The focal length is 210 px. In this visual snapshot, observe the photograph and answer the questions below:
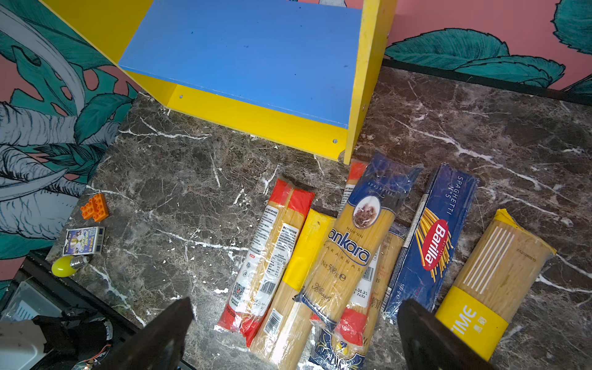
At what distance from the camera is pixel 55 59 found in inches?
18.80

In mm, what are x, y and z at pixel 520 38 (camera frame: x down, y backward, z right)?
(-260, -375, 408)

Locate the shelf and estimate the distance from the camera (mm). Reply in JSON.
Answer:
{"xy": [256, 122], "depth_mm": 499}

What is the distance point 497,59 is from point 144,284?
34.00 inches

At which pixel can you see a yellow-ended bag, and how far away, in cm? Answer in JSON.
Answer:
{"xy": [309, 253], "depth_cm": 38.7}

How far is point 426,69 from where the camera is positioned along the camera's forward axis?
0.470m

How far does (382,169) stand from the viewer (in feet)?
1.140

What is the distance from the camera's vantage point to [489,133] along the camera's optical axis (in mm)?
404

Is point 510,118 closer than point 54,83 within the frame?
Yes

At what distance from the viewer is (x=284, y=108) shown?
0.335 metres

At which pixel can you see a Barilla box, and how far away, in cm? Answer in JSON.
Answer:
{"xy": [432, 244], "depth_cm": 33.9}

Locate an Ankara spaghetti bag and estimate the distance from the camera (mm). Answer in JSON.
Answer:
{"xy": [355, 250], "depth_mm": 322}

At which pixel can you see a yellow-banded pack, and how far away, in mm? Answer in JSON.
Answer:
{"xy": [493, 275], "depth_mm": 328}

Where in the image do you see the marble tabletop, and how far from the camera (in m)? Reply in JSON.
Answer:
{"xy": [179, 179], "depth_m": 0.509}

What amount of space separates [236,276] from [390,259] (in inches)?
11.26

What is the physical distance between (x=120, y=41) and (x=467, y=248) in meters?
0.766

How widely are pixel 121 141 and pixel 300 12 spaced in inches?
21.87

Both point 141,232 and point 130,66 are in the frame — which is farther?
point 141,232

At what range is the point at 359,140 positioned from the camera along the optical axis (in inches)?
17.65

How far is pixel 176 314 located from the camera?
8.4 cm

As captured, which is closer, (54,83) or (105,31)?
(105,31)

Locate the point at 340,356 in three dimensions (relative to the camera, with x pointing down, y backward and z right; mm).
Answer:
(249, -335, 76)

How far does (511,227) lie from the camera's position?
342mm
